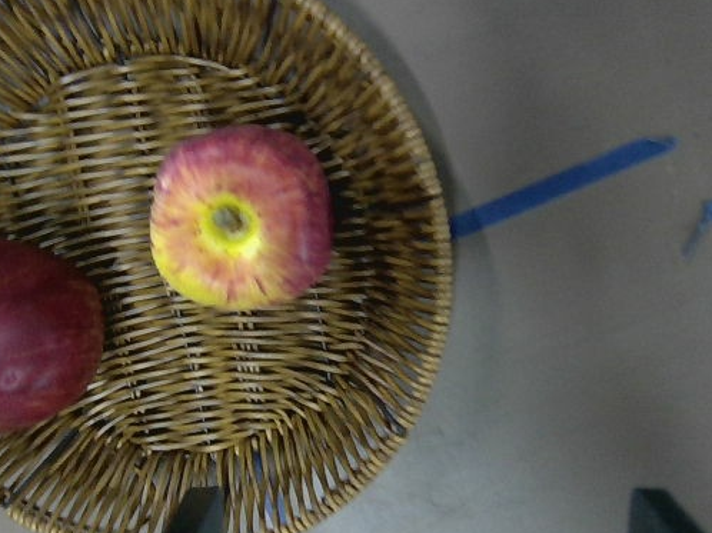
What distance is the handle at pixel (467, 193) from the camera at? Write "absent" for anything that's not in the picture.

absent

Find the wicker basket. Give the pixel, then the depth in cm. Write "absent" for anything that's not in the picture.

(325, 375), 26.7 cm

